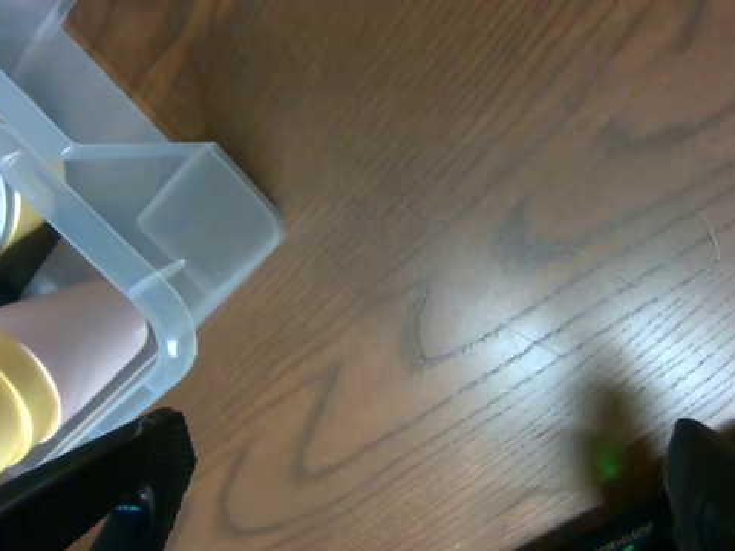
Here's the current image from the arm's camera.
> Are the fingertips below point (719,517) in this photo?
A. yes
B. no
B
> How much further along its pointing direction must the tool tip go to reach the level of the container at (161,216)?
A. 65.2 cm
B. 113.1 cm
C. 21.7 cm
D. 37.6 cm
C
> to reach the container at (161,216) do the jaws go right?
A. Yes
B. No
B
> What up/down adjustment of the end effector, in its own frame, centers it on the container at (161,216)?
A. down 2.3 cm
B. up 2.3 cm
A
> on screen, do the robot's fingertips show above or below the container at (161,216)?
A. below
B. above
A
